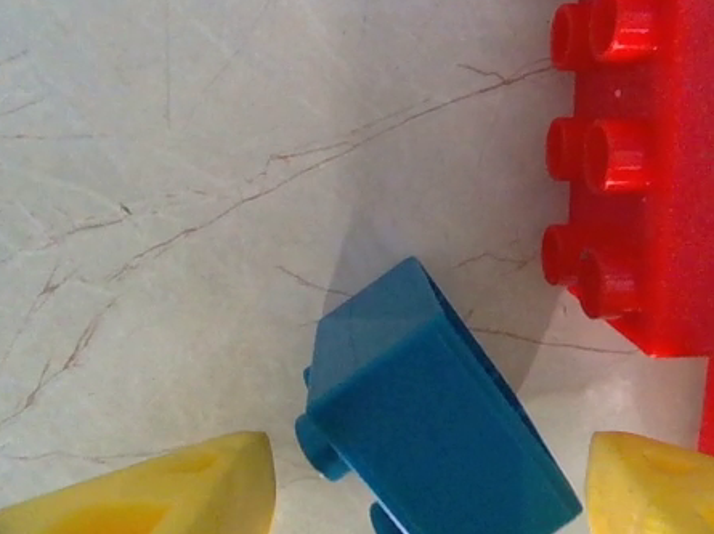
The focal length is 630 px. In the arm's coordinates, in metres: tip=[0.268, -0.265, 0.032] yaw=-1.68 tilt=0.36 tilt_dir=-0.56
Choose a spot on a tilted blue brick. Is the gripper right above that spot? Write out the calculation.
Tilted blue brick: at (435, 451)
Spot straight below the gripper: (431, 466)
Gap right in the image ≈ -0.003 m
Gap up in the image ≈ 0.012 m
Image right, in the arm's axes = (cos(yaw), sin(yaw)) = (cos(-1.68), sin(-1.68)) = (-0.109, -0.994)
Image up, in the arm's axes = (-sin(yaw), cos(yaw)) = (0.994, -0.109)
Move = gap right × image right + gap up × image up = -0.003 × (-0.109, -0.994) + 0.012 × (0.994, -0.109) = (0.012, 0.002) m
New position = tip + move = (0.268, -0.265) + (0.012, 0.002) = (0.280, -0.263) m
Distance to move = √(0.012² + 0.002²) = 0.012 m
Lined up (within 0.02 m)? 0.012 < 0.02, so yes
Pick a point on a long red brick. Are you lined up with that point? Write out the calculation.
Long red brick: at (708, 98)
Spot straight below the gripper: (431, 466)
Gap right in the image ≈ 0.028 m
Gap up in the image ≈ 0.051 m
Image right, in the arm's axes = (cos(yaw), sin(yaw)) = (cos(-1.68), sin(-1.68)) = (-0.109, -0.994)
Image up, in the arm's axes = (-sin(yaw), cos(yaw)) = (0.994, -0.109)
Move = gap right × image right + gap up × image up = 0.028 × (-0.109, -0.994) + 0.051 × (0.994, -0.109) = (0.048, -0.033) m
New position = tip + move = (0.268, -0.265) + (0.048, -0.033) = (0.316, -0.298) m
Distance to move = √(0.048² + (-0.033)²) = 0.058 m
Lined up (within 0.02 m)? 0.058 ≥ 0.02, so no
